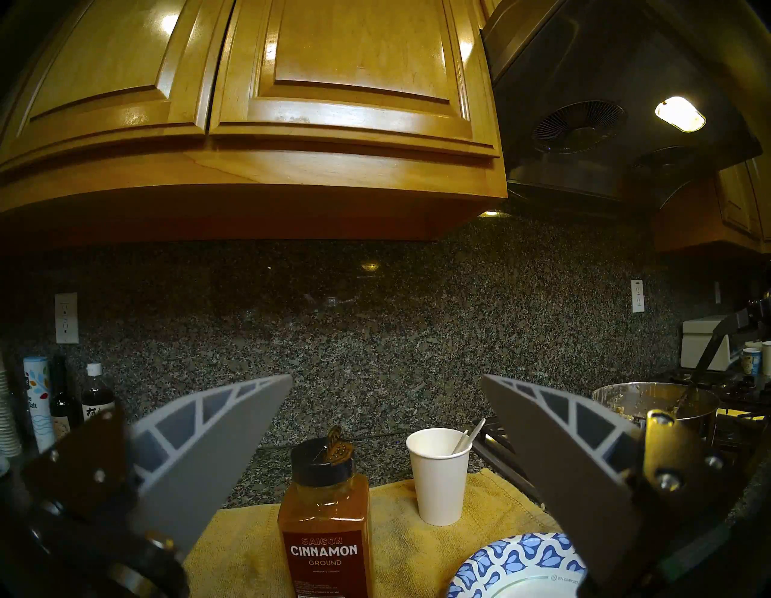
The length of the white paper cup near column 437, row 470 is about 12.6 centimetres.
The real-world width of the white paper cup near column 437, row 470 is close to 6.8 centimetres.
The white paper cup near column 437, row 470 lies at roughly 34.2 centimetres from the camera.
